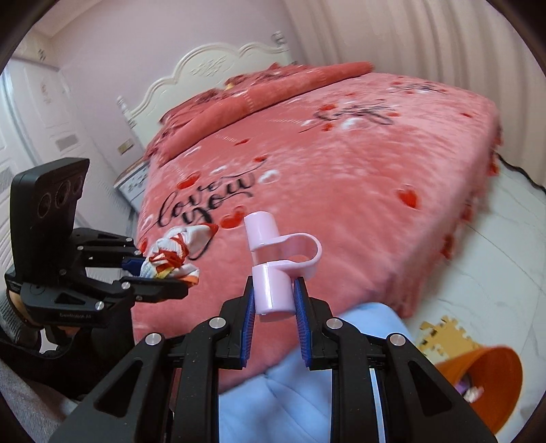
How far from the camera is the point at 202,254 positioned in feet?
1.052

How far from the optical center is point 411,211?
27.4cm

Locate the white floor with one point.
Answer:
[495, 256]

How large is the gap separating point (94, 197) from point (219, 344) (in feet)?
5.450

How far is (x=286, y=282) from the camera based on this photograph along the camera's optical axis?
4.34 inches

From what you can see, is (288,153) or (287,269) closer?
(287,269)

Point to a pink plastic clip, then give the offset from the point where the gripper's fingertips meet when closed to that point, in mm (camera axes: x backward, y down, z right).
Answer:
(276, 266), offset (16, -18, 1)

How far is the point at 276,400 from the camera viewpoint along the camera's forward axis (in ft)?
0.491

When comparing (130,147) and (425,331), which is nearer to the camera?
(425,331)

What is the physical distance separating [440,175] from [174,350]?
44.9cm

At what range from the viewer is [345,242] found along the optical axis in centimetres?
27.2

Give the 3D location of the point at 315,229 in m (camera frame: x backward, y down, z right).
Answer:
(-0.292, -0.003, 0.061)

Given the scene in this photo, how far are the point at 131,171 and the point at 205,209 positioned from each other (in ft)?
5.194

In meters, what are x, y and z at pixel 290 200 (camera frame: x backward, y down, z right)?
(-0.345, -0.050, 0.030)

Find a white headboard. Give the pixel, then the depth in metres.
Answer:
(205,68), 1.556 metres

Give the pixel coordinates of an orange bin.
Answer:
[491, 382]

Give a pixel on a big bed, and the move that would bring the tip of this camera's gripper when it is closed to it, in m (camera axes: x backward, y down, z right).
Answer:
(341, 164), offset (-0.249, -0.167, 0.133)

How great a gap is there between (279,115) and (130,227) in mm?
1510

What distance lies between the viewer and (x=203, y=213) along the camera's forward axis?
419mm

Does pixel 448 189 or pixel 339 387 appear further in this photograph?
pixel 448 189

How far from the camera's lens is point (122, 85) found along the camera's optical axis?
4.064ft

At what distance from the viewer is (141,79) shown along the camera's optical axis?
131.3 centimetres
